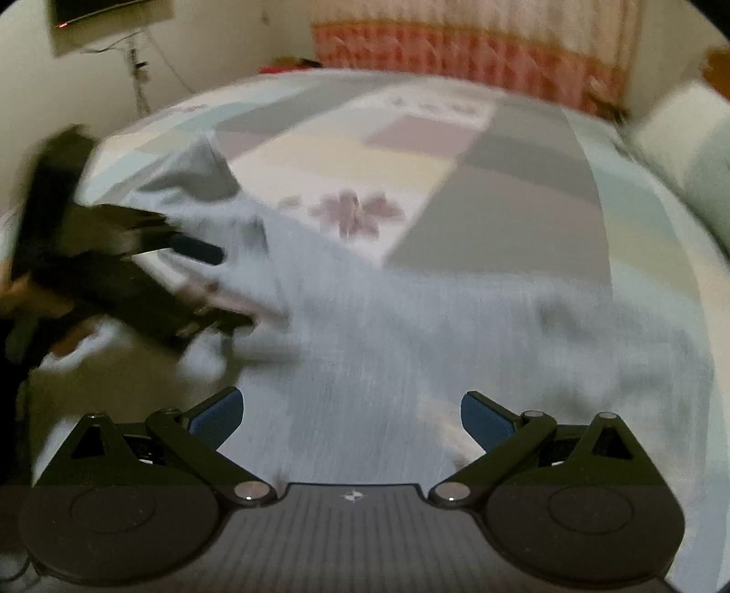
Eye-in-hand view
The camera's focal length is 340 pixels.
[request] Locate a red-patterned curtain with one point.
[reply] (x=456, y=49)
